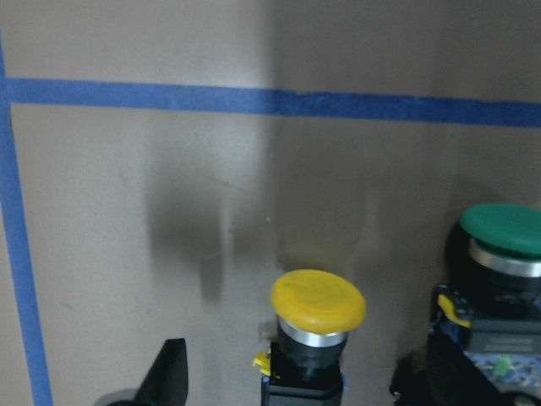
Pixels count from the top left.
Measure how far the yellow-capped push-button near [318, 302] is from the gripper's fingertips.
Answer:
0.8 inches
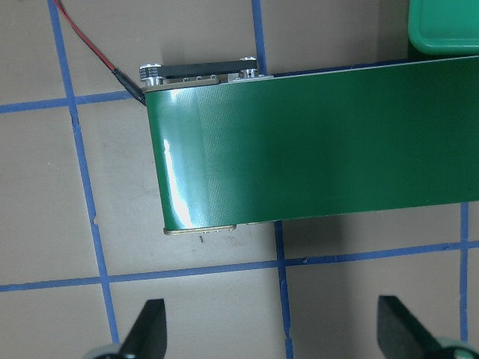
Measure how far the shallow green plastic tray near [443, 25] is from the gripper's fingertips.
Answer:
16.0 inches
